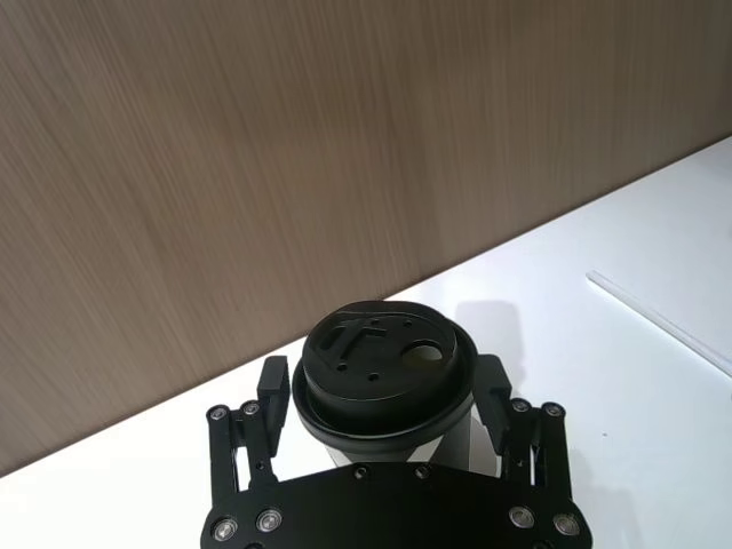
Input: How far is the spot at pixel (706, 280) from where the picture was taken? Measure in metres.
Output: approximately 0.363 metres
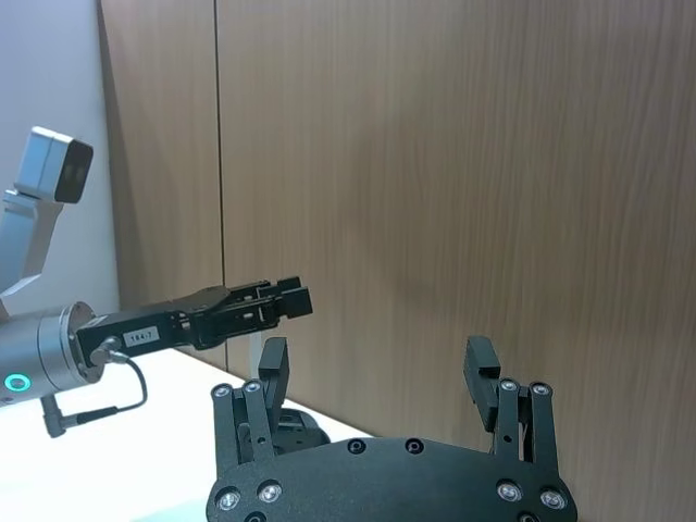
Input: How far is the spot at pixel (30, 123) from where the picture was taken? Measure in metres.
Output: approximately 0.712 metres
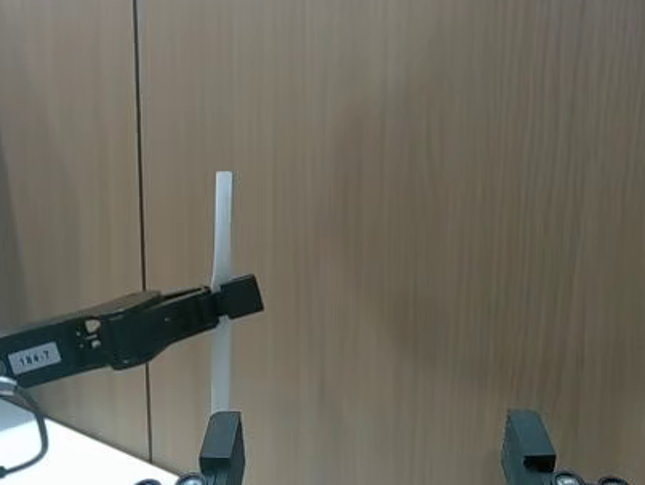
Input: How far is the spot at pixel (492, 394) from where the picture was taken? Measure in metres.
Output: approximately 0.432 metres
